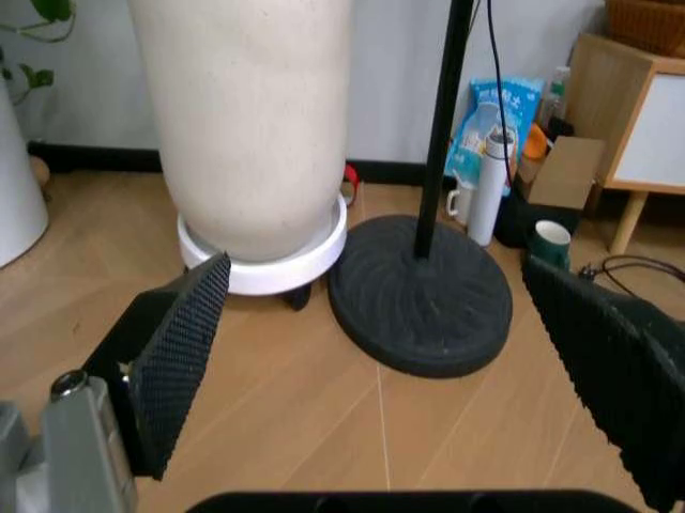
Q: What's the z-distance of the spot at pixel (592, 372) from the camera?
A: 3.6 inches.
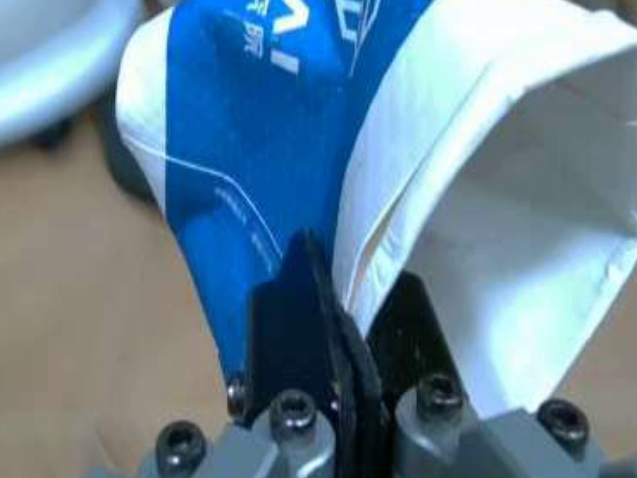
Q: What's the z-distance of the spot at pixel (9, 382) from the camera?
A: 21.6 inches.
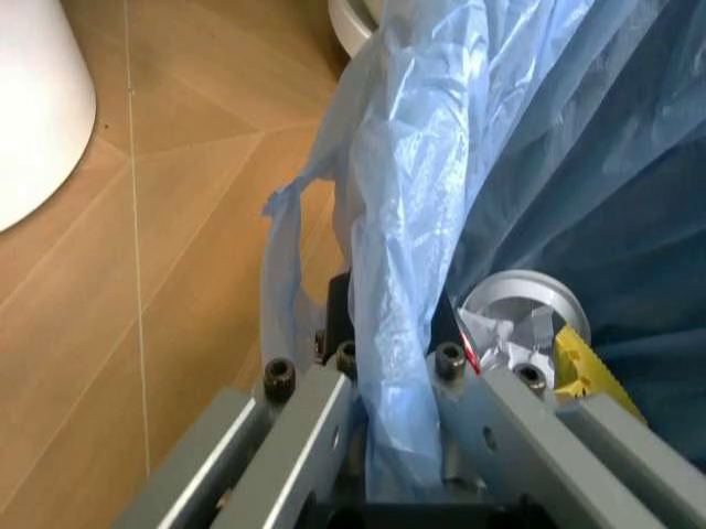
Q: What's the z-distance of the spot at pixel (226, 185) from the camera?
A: 21.5 inches.
